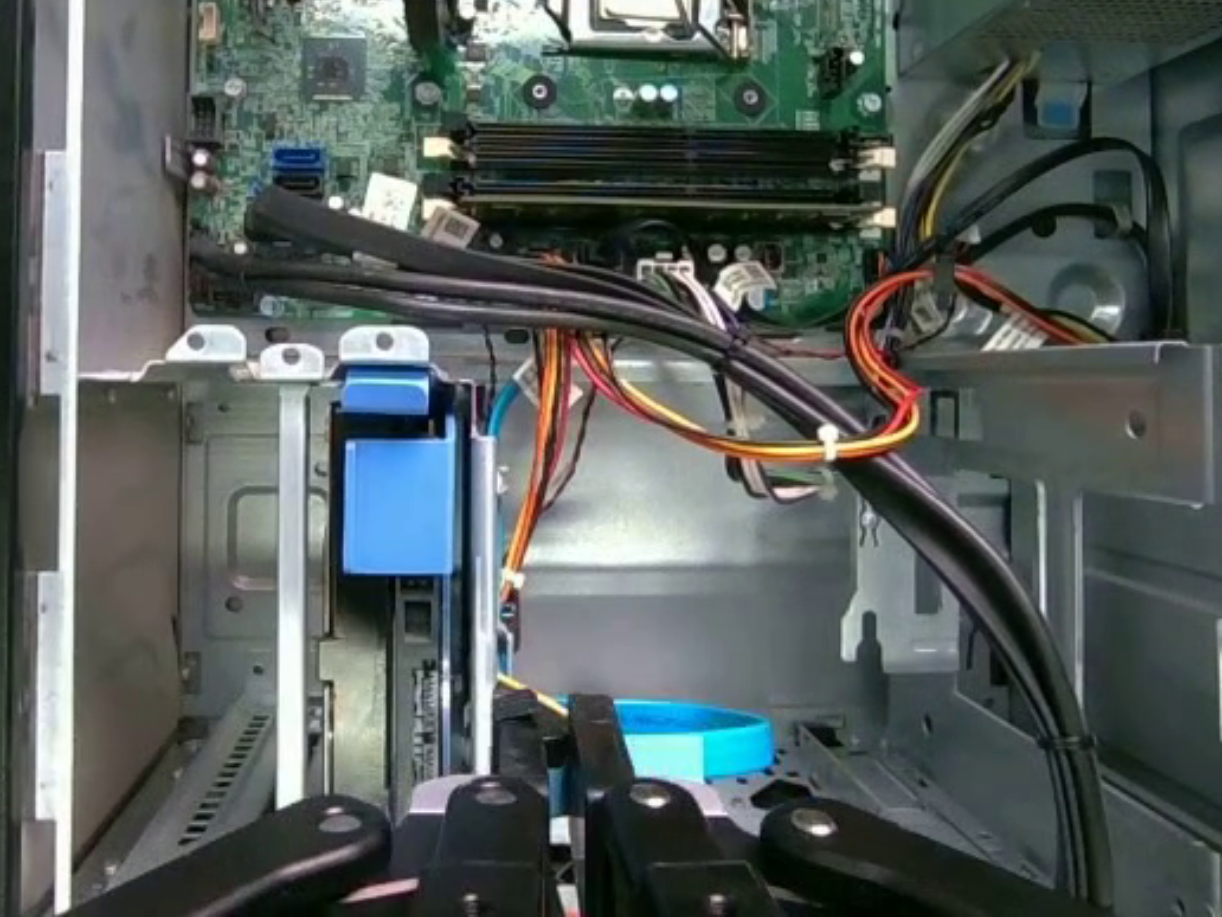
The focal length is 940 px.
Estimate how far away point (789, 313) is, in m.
0.329
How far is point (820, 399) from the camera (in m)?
0.256
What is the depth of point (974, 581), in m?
0.227
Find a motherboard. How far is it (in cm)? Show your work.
Position in the image: (564, 17)
Endpoints: (193, 52), (884, 52)
Span in pixels = 884 - 193 = 691 px
Physical span ≈ 24.4 cm
Distance = focal length · physical span / span in pixels = 940 · 24.4 / 691 = 33.2 cm
